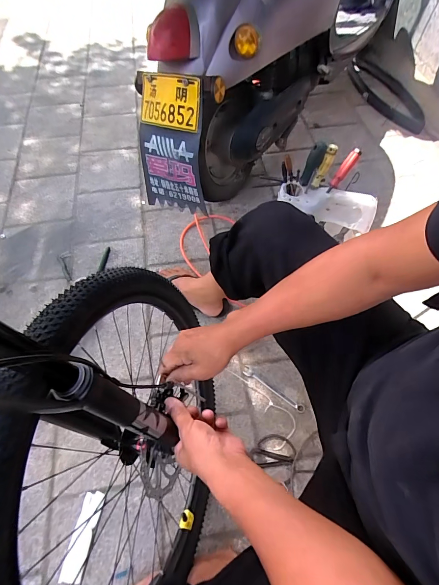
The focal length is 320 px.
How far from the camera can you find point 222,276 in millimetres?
696

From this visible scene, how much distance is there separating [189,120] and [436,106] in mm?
1235

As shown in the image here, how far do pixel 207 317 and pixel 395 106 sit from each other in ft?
4.403

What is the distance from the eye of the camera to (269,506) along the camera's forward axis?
0.358 m

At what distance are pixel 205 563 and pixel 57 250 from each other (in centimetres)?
96.0

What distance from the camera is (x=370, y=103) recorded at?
1.489 metres

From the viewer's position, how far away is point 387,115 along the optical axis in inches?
56.09

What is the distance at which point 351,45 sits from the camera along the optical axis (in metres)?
1.147

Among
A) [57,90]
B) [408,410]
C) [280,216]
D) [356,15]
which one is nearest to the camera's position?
[408,410]

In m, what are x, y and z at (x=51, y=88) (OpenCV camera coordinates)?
(-0.772, -0.942, 1.471)

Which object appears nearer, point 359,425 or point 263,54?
point 359,425

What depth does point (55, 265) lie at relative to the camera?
1.046 m

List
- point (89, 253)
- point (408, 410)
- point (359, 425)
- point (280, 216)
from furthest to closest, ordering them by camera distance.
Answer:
point (89, 253) > point (280, 216) > point (359, 425) > point (408, 410)

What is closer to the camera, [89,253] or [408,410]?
[408,410]

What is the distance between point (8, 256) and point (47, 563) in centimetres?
86.2

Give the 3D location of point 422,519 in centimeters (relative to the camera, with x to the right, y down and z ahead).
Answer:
(15.7, 17.6, 24.8)

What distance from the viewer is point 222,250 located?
69.2 centimetres

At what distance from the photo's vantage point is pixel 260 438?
810mm

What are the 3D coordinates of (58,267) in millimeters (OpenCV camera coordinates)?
(-526, -82, 1042)

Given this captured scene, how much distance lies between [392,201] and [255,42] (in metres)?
0.741

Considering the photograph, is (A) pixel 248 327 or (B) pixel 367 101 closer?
(A) pixel 248 327

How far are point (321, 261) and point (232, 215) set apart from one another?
2.592 ft

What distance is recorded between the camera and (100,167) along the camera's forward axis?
127.8 cm
